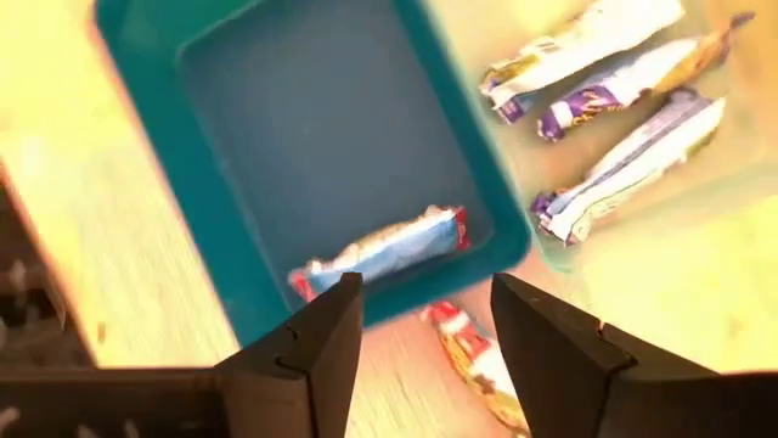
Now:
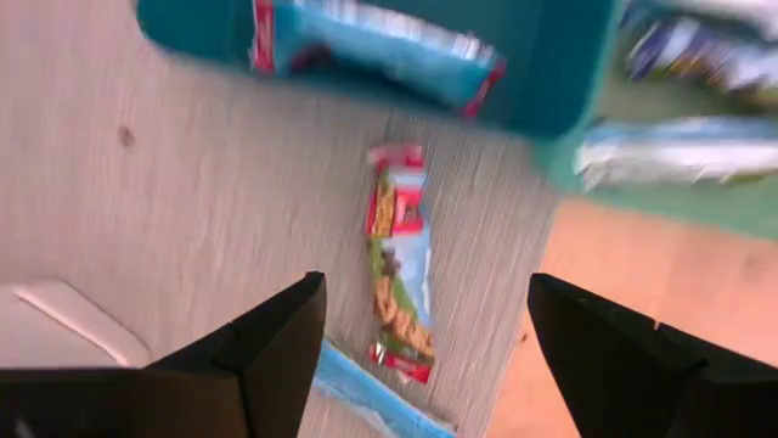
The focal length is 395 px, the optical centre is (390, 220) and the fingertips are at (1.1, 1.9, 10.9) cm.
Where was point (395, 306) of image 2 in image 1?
[510, 410]
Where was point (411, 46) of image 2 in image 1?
[395, 247]
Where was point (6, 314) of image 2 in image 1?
out of view
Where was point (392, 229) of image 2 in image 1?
[470, 359]
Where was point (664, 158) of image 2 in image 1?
[624, 181]
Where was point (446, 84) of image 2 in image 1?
[433, 248]
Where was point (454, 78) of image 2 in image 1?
[435, 241]
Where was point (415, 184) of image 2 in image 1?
[462, 323]
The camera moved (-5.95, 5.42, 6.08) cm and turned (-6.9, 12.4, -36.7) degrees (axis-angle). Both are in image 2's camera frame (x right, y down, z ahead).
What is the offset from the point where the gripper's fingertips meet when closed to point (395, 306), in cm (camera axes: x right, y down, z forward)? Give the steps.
In image 1: (510, 410)
Lens distortion: small
With the camera's turn undone = (510, 410) rotated by (6.9, -12.4, 36.7) degrees = (310, 361)
Disparity in x = 310 − 395 = -85 px
Pixels from centre = 310 − 390 = -80 px
Depth = (focal length × move right − pixels from centre × move ahead) ÷ disparity = (395 × (-5.95) − (-80) × 6.08) ÷ (-85) = (-2350.25 − (-486.4)) ÷ (-85) = -1863.85 ÷ (-85) = 21.9 cm
Right of the camera = (x − centre x) × depth ÷ focal length = (395 − 390) × 21.9 ÷ 395 = 0.3 cm
Down from the camera = (y − centre y) × depth ÷ focal length = (306 − 220) × 21.9 ÷ 395 = 4.8 cm
From the fingertips = (right, down, depth) − fingertips = (0.3, 4.8, 21.9) − (1.1, 1.9, 10.9) = (-0.8, 2.9, 11.0) cm
Between the fingers? no
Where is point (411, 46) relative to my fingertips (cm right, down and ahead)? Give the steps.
In image 1: (395, 247)
Lens distortion: small
With the camera's turn undone = (395, 247) rotated by (6.9, -12.4, 36.7) degrees = (311, 173)
Disparity in y = 173 − 46 = 127 px
Pixels from centre = 173 − 220 = -47 px
Depth = (focal length × move down − pixels from centre × move ahead) ÷ disparity = (395 × 5.42 − (-47) × 6.08) ÷ 127 = (2140.9 − (-285.76)) ÷ 127 = 2426.66 ÷ 127 = 19.1 cm
Right of the camera = (x − centre x) × depth ÷ focal length = (411 − 390) × 19.1 ÷ 395 = 1.0 cm
Down from the camera = (y − centre y) × depth ÷ focal length = (46 − 220) × 19.1 ÷ 395 = -8.4 cm
From the fingertips = (right, down, depth) − fingertips = (1.0, -8.4, 19.1) − (1.1, 1.9, 10.9) = (-0.1, -10.3, 8.2) cm
Between the fingers? no
